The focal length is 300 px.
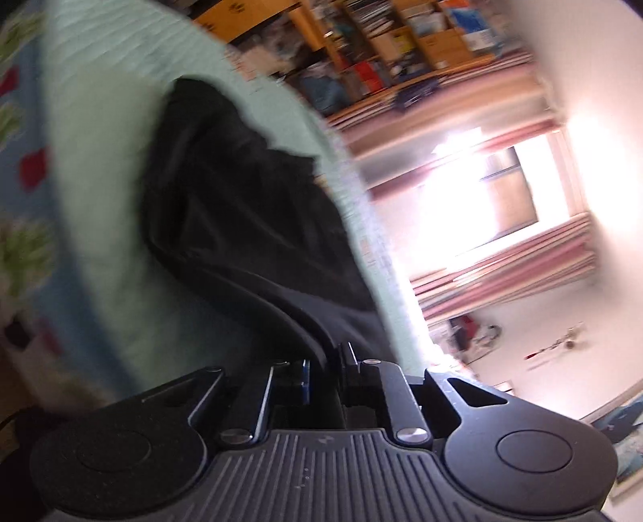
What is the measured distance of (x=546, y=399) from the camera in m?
1.688

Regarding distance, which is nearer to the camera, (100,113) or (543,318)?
(100,113)

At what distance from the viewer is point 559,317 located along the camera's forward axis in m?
2.331

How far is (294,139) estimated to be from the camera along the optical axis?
1.988 feet

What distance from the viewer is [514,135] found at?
2.033 metres

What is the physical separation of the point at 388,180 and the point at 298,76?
44.79 inches

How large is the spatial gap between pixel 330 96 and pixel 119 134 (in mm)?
2221

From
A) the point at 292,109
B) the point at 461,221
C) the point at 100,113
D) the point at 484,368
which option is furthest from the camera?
the point at 461,221

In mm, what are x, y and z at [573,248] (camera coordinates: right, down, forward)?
(2473, -276, 2213)

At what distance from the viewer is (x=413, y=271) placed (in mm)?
2779

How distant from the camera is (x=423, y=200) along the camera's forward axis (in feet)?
8.287

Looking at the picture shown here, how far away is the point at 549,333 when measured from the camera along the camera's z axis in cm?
224.2

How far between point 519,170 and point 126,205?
3.751 metres

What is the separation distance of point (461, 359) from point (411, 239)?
125.3 cm

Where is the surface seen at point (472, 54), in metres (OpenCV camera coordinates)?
(1.137, -1.713, 1.625)

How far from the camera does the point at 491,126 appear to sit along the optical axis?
2.054 m

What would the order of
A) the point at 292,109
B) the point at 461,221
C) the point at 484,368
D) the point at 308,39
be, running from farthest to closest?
1. the point at 461,221
2. the point at 484,368
3. the point at 308,39
4. the point at 292,109

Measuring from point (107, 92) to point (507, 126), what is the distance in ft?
9.257

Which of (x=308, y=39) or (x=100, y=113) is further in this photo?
(x=308, y=39)

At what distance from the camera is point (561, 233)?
219.9 cm

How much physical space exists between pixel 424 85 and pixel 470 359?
244.1cm

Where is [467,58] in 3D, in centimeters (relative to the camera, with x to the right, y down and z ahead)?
(109.4, -167.3, 165.1)
